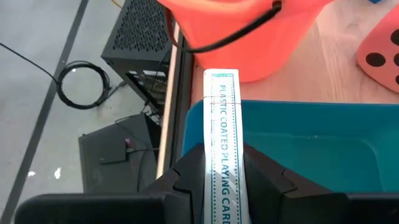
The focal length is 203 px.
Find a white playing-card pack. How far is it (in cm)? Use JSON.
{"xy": [221, 125], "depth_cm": 9.8}
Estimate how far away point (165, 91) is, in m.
0.816
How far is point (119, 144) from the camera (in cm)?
62.2
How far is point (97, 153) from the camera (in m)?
0.621
